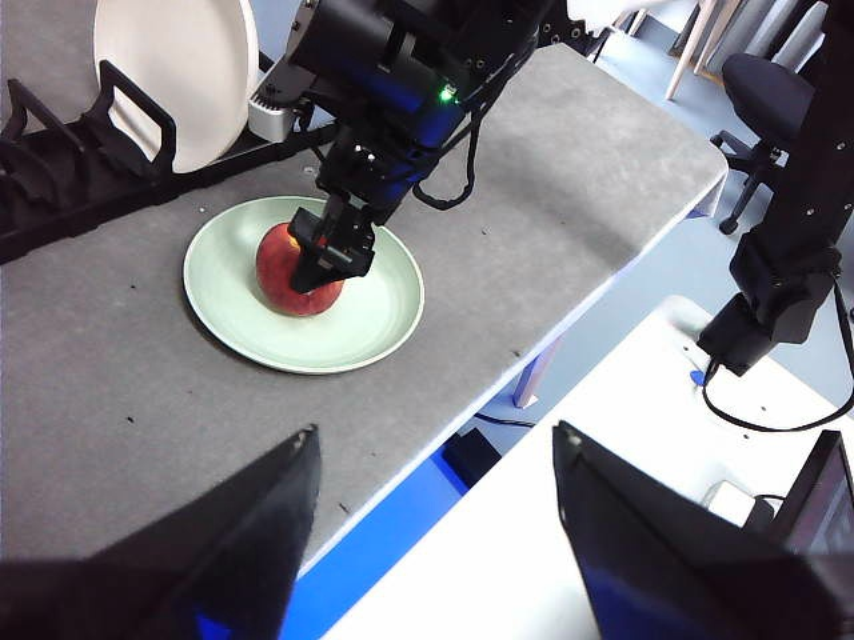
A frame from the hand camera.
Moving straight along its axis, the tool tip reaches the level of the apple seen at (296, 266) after 13.4 in.
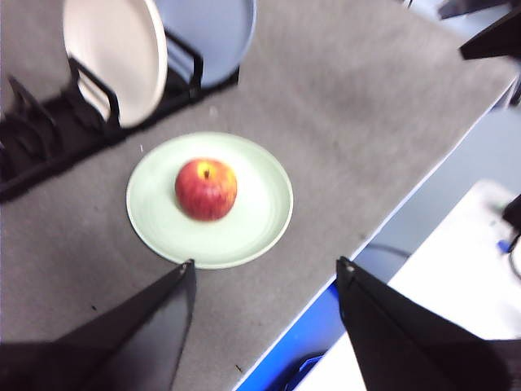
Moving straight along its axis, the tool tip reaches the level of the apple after 11.0 in.
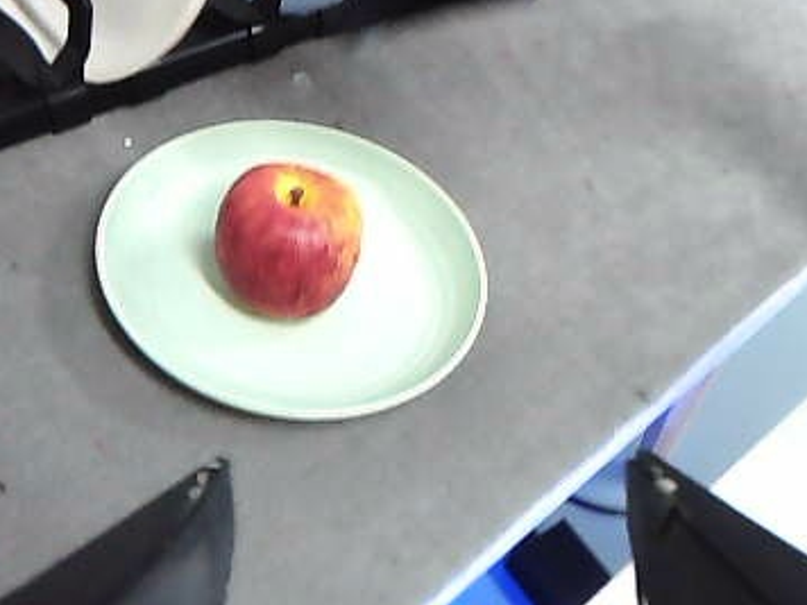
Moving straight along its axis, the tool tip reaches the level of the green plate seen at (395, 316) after 15.6 in.
